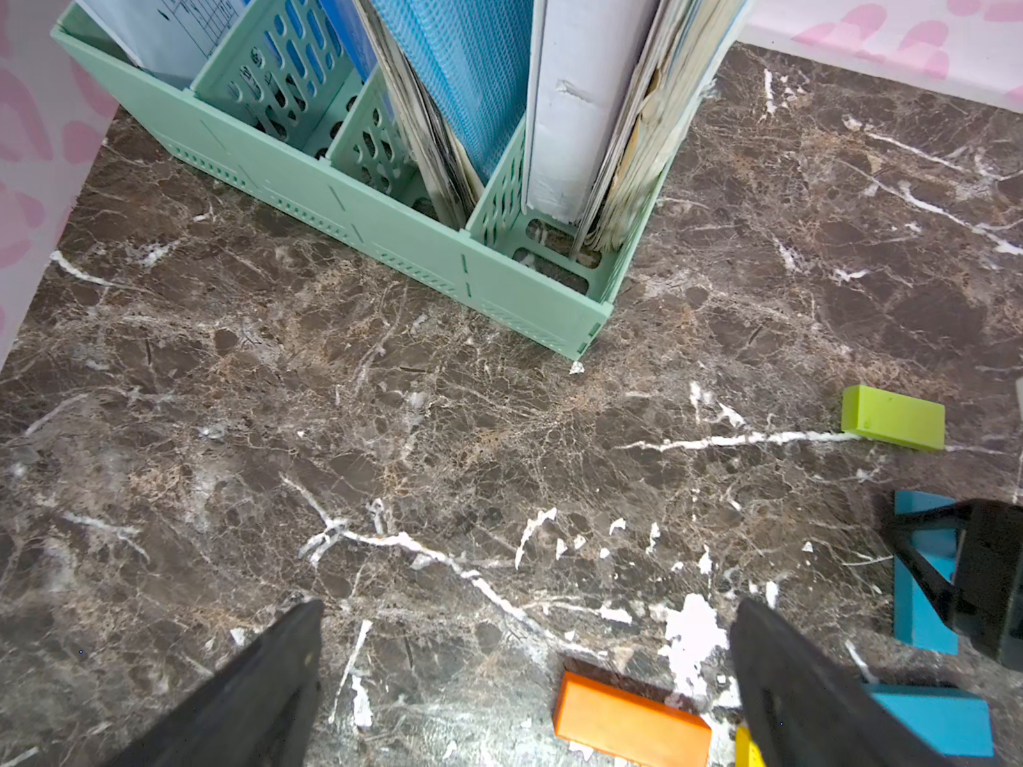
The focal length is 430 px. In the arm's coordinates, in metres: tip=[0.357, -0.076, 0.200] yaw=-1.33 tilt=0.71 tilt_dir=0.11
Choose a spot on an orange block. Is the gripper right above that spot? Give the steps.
Orange block: pixel (610, 720)
Where the gripper would land: (494, 537)
Offset right in the image: about 0.069 m
Offset up in the image: about -0.095 m
Image right, in the arm's axes = (cos(yaw), sin(yaw)) = (cos(-1.33), sin(-1.33)) = (0.238, -0.971)
Image up, in the arm's axes = (-sin(yaw), cos(yaw)) = (0.971, 0.238)
Move = offset right * image right + offset up * image up = 0.069 * (0.238, -0.971) + (-0.095) * (0.971, 0.238) = (-0.076, -0.090) m
Goal = tip + move = (0.357, -0.076) + (-0.076, -0.090) = (0.281, -0.166) m
Length of the move = sqrt((-0.076)^2 + (-0.090)^2) = 0.118 m
Lined up (within 0.02 m)? 0.118 >= 0.02, so no
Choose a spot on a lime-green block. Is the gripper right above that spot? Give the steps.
Lime-green block: pixel (887, 417)
Where the gripper would land: (494, 537)
Offset right in the image: about 0.262 m
Offset up in the image: about 0.072 m
Image right, in the arm's axes = (cos(yaw), sin(yaw)) = (cos(-1.33), sin(-1.33)) = (0.238, -0.971)
Image up, in the arm's axes = (-sin(yaw), cos(yaw)) = (0.971, 0.238)
Move = offset right * image right + offset up * image up = 0.262 * (0.238, -0.971) + 0.072 * (0.971, 0.238) = (0.132, -0.237) m
Goal = tip + move = (0.357, -0.076) + (0.132, -0.237) = (0.489, -0.313) m
Length of the move = sqrt(0.132^2 + (-0.237)^2) = 0.271 m
Lined up (within 0.02 m)? 0.271 >= 0.02, so no
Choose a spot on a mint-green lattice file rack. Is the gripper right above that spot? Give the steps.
Mint-green lattice file rack: pixel (278, 121)
Where the gripper would land: (494, 537)
Offset right in the image: about -0.147 m
Offset up in the image: about 0.249 m
Image right, in the arm's axes = (cos(yaw), sin(yaw)) = (cos(-1.33), sin(-1.33)) = (0.238, -0.971)
Image up, in the arm's axes = (-sin(yaw), cos(yaw)) = (0.971, 0.238)
Move = offset right * image right + offset up * image up = -0.147 * (0.238, -0.971) + 0.249 * (0.971, 0.238) = (0.207, 0.202) m
Goal = tip + move = (0.357, -0.076) + (0.207, 0.202) = (0.564, 0.126) m
Length of the move = sqrt(0.207^2 + 0.202^2) = 0.289 m
Lined up (within 0.02 m)? 0.289 >= 0.02, so no
